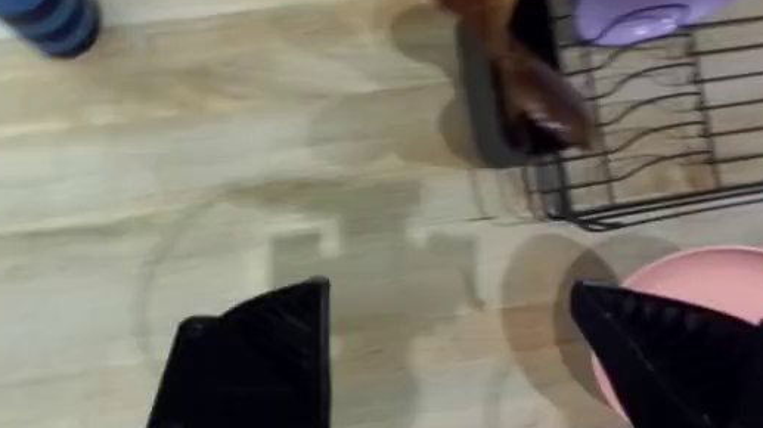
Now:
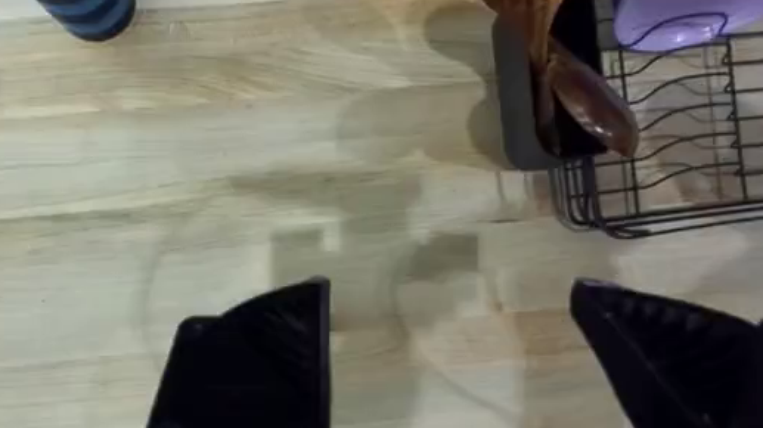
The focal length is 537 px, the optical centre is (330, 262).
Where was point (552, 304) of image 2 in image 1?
[536, 300]
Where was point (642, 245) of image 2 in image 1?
[617, 238]
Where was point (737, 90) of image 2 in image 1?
[704, 80]
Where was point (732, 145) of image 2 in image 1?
[702, 134]
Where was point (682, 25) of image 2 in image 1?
[644, 18]
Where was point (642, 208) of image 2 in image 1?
[616, 201]
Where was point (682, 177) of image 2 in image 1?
[654, 168]
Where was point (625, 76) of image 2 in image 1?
[591, 70]
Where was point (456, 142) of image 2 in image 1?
[429, 143]
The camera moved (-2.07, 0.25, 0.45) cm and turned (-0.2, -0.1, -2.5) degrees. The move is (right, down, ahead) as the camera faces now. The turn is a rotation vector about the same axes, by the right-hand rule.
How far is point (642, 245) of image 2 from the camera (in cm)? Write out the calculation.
In image 1: (617, 238)
Lens distortion: small
Without the rotation = (617, 238) rotated by (0.2, 0.1, 2.5) degrees = (619, 249)
Disparity in x = 619 − 642 = -23 px
Pixels from centre = 619 − 330 = 289 px
Depth = (focal length × move right − pixels from centre × move ahead) / disparity = (537 × (-2.07) − 289 × 0.45) / (-23) = (-1111.59 − 130.05) / (-23) = -1241.64 / (-23) = 54.0 cm
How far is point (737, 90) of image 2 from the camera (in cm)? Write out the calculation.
In image 1: (704, 80)
Lens distortion: small
Without the rotation = (704, 80) rotated by (0.2, 0.1, 2.5) degrees = (713, 94)
Disparity in x = 713 − 737 = -24 px
Pixels from centre = 713 − 330 = 383 px
Depth = (focal length × move right − pixels from centre × move ahead) / disparity = (537 × (-2.07) − 383 × 0.45) / (-24) = (-1111.59 − 172.35) / (-24) = -1283.94 / (-24) = 53.5 cm
